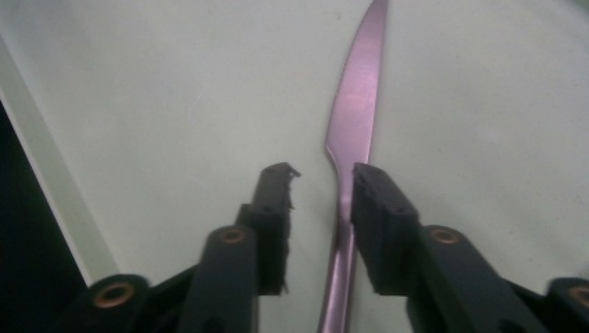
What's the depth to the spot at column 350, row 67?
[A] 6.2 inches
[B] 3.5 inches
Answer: [A] 6.2 inches
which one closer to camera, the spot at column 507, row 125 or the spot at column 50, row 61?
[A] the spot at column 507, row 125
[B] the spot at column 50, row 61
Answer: [A] the spot at column 507, row 125
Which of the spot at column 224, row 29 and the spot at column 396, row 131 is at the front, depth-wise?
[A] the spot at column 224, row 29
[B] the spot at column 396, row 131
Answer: [B] the spot at column 396, row 131
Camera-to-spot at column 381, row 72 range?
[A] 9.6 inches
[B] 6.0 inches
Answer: [B] 6.0 inches
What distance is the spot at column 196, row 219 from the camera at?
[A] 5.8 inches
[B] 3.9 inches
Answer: [A] 5.8 inches
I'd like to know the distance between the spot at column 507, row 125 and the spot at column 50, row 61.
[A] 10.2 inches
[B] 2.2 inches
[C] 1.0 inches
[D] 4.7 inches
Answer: [A] 10.2 inches
